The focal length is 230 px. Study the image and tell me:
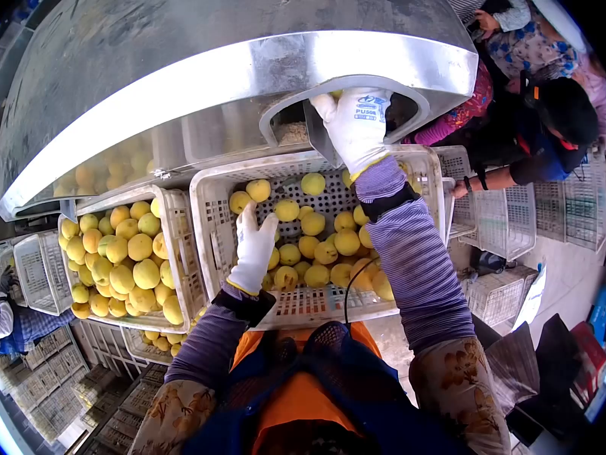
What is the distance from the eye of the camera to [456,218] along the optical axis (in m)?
1.35

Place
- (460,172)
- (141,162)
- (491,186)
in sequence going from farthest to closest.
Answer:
1. (460,172)
2. (491,186)
3. (141,162)

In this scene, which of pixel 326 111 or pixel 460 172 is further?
pixel 460 172

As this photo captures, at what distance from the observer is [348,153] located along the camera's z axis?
0.850 ft

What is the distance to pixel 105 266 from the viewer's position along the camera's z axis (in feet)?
1.41

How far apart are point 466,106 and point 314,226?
2.640 feet

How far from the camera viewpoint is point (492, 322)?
1313mm

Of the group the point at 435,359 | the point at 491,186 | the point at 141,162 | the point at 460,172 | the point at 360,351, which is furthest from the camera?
the point at 460,172

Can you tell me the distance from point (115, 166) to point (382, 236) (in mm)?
646

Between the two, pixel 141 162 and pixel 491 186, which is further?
pixel 491 186

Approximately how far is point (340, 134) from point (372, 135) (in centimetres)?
3.7

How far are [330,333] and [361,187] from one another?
0.25 metres

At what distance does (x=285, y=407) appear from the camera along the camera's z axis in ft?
0.50

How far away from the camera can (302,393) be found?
177mm

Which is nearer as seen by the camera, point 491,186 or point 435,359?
point 435,359

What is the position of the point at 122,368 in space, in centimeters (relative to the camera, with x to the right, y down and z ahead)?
(-158.1, 124.9, 131.1)

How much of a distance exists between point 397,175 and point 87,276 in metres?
0.83

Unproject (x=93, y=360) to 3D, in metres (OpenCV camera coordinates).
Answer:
(-2.149, 1.374, 1.355)

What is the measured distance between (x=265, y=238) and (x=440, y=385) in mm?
335

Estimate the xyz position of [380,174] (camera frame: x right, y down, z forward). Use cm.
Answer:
(8.8, -6.0, 24.9)

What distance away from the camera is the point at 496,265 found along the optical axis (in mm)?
1296

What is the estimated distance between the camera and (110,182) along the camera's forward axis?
469 millimetres

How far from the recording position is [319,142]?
339mm
